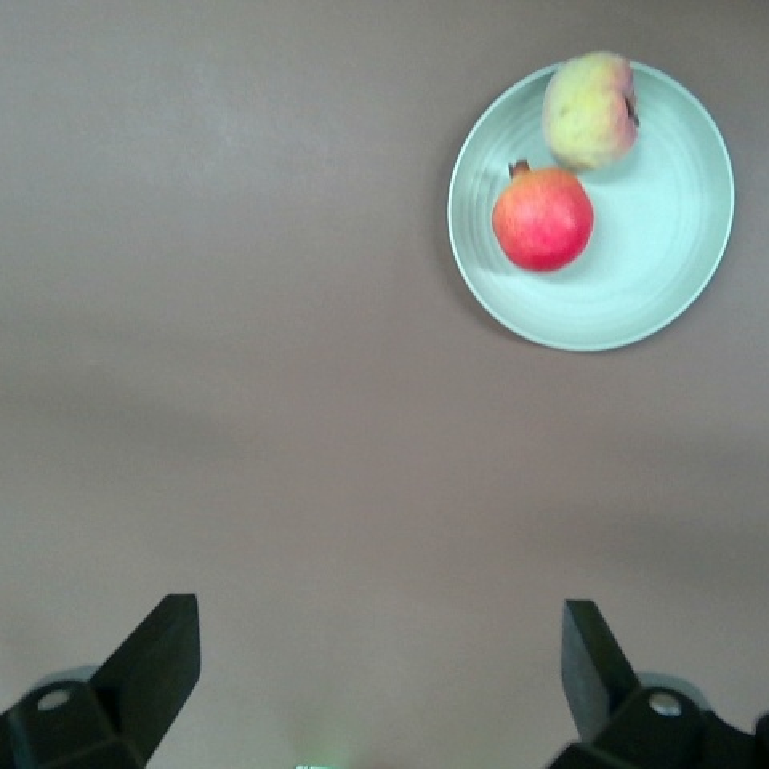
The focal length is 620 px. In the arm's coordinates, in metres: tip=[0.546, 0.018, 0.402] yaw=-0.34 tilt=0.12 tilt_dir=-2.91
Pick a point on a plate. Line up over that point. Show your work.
Plate: at (667, 199)
Where the gripper would land: (456, 373)
Offset right in the image ~ 0.172 m
Offset up in the image ~ 0.145 m
Image right, in the arm's axes = (cos(yaw), sin(yaw)) = (cos(-0.34), sin(-0.34)) = (0.943, -0.333)
Image up, in the arm's axes = (-sin(yaw), cos(yaw)) = (0.333, 0.943)
Move = offset right * image right + offset up * image up = 0.172 * (0.943, -0.333) + 0.145 * (0.333, 0.943) = (0.210, 0.079) m
Goal = tip + move = (0.546, 0.018) + (0.210, 0.079) = (0.756, 0.097) m
Distance to move = sqrt(0.210**2 + 0.079**2) = 0.224 m
Already lined up (within 0.02 m)? 0.224 >= 0.02, so no
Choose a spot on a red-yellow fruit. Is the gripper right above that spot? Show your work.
Red-yellow fruit: at (542, 220)
Where the gripper would land: (456, 373)
Offset right in the image ~ 0.068 m
Offset up in the image ~ 0.127 m
Image right, in the arm's axes = (cos(yaw), sin(yaw)) = (cos(-0.34), sin(-0.34)) = (0.943, -0.333)
Image up, in the arm's axes = (-sin(yaw), cos(yaw)) = (0.333, 0.943)
Move = offset right * image right + offset up * image up = 0.068 * (0.943, -0.333) + 0.127 * (0.333, 0.943) = (0.106, 0.097) m
Goal = tip + move = (0.546, 0.018) + (0.106, 0.097) = (0.652, 0.115) m
Distance to move = sqrt(0.106**2 + 0.097**2) = 0.144 m
Lined up (within 0.02 m)? 0.144 >= 0.02, so no
